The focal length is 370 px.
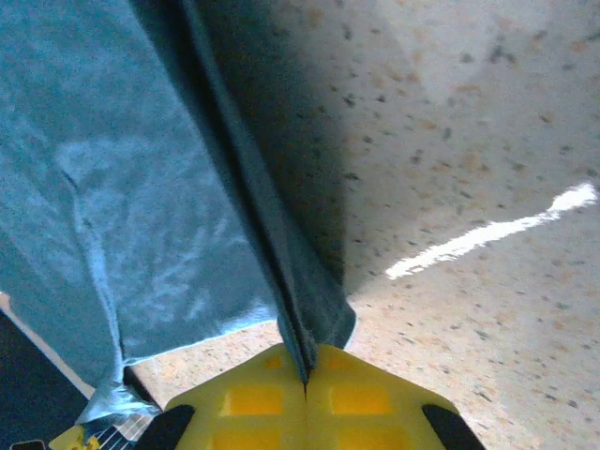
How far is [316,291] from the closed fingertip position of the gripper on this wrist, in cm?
4.0

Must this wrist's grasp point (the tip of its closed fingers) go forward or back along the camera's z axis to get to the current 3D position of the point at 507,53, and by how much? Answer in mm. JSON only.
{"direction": "back", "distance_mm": 17}

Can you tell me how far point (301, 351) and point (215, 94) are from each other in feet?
0.275

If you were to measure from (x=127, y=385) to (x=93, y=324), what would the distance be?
0.129 meters

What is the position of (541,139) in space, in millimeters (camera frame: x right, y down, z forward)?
(53, -20, 81)

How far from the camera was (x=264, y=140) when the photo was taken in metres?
0.123

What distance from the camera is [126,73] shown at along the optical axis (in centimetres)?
14.4

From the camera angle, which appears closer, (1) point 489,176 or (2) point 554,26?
(2) point 554,26

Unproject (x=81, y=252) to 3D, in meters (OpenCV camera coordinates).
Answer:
(-0.158, 0.017, 0.261)

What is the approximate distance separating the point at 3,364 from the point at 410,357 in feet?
2.991

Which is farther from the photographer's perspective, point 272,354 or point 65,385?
point 65,385

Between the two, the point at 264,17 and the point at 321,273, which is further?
the point at 321,273

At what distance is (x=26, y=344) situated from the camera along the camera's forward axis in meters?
0.773

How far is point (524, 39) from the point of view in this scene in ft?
0.240

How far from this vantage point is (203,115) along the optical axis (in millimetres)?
122

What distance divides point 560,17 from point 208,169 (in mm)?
119

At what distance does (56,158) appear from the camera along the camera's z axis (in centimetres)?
20.8

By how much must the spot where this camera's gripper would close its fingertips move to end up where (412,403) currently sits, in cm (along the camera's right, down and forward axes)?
(1.8, -0.5, -3.0)

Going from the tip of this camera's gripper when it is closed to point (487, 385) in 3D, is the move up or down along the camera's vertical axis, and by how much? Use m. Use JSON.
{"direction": "down", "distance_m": 0.021}

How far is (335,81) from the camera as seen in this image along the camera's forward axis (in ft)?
0.325

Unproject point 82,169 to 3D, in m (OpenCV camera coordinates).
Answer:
(-0.120, -0.033, 0.199)

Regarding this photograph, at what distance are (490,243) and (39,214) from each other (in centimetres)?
29.2

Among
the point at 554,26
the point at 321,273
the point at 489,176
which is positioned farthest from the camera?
the point at 321,273

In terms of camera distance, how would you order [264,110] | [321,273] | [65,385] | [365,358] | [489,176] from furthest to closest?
[65,385]
[365,358]
[321,273]
[264,110]
[489,176]

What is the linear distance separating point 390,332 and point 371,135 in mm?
77

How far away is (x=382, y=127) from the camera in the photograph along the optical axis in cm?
9.9

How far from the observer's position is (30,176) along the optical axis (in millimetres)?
237
